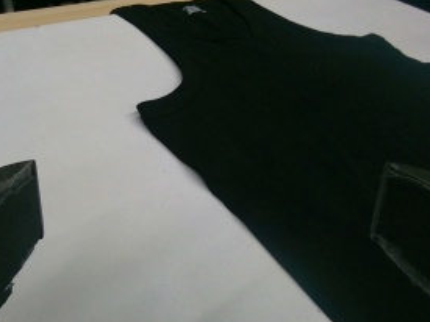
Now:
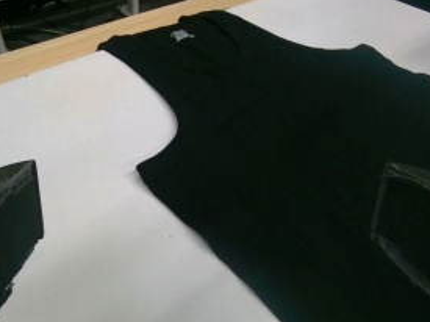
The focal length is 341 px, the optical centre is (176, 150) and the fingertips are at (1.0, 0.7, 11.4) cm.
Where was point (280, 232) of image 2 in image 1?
[278, 177]
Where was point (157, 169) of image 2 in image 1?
[158, 112]
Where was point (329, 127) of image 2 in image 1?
[334, 96]
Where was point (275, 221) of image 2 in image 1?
[274, 167]
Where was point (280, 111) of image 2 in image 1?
[286, 79]
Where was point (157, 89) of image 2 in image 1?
[164, 49]
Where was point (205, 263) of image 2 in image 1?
[198, 195]
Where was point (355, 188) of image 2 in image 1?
[357, 148]
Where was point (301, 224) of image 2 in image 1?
[300, 172]
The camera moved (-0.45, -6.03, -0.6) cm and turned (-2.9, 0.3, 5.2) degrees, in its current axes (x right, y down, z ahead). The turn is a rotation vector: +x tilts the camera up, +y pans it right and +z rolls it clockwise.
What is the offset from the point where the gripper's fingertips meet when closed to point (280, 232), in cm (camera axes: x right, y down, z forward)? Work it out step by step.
Match in image 1: (278, 177)
Lens distortion: small
Corrected for the turn = (278, 177) rotated by (2.9, -0.3, -5.2) degrees = (277, 150)
Disparity in y = 150 − 232 = -82 px
Pixels from centre = 150 − 150 = 0 px
Depth = (focal length × move down − pixels from centre × move ahead) / disparity = (341 × (-6.03) − 0 × (-0.6)) / (-82) = (-2056.23 − 0) / (-82) = -2056.23 / (-82) = 25.1 cm
Right of the camera = (x − centre x) × depth / focal length = (280 − 176) × 25.1 / 341 = 7.7 cm
Down from the camera = (y − centre y) × depth / focal length = (232 − 150) × 25.1 / 341 = 6.0 cm
Offset = (right, down, depth) − fingertips = (7.7, 6.0, 25.1) − (1.0, 0.7, 11.4) = (6.7, 5.3, 13.7) cm
Is that point where the fingertips would close? no
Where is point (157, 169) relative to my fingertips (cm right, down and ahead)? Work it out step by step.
Match in image 1: (158, 112)
Lens distortion: small
Corrected for the turn = (158, 112) rotated by (2.9, -0.3, -5.2) degrees = (152, 96)
Disparity in y = 96 − 169 = -73 px
Pixels from centre = 96 − 150 = -54 px
Depth = (focal length × move down − pixels from centre × move ahead) / disparity = (341 × (-6.03) − (-54) × (-0.6)) / (-73) = (-2056.23 − 32.4) / (-73) = -2088.63 / (-73) = 28.6 cm
Right of the camera = (x − centre x) × depth / focal length = (157 − 176) × 28.6 / 341 = -1.6 cm
Down from the camera = (y − centre y) × depth / focal length = (169 − 150) × 28.6 / 341 = 1.6 cm
Offset = (right, down, depth) − fingertips = (-1.6, 1.6, 28.6) − (1.0, 0.7, 11.4) = (-2.6, 0.9, 17.2) cm
Is that point where the fingertips would close? no
